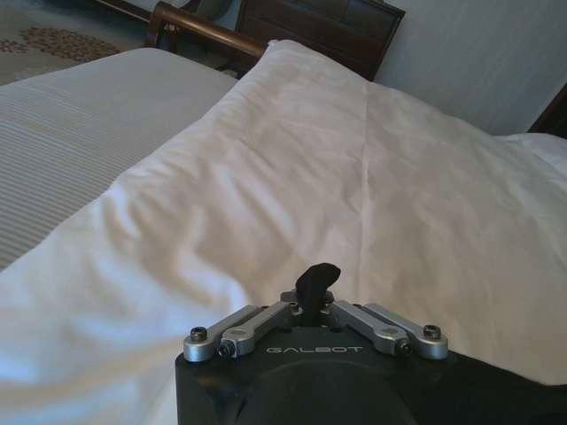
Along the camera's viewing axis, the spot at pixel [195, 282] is 29.5 cm out.
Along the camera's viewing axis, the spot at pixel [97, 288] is 26.1 cm out.
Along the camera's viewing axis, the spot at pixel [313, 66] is 111.0 cm out.
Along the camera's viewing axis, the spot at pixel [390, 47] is 296.4 cm out.
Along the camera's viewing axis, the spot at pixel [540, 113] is 305.3 cm out.
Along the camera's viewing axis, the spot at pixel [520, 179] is 88.1 cm out.
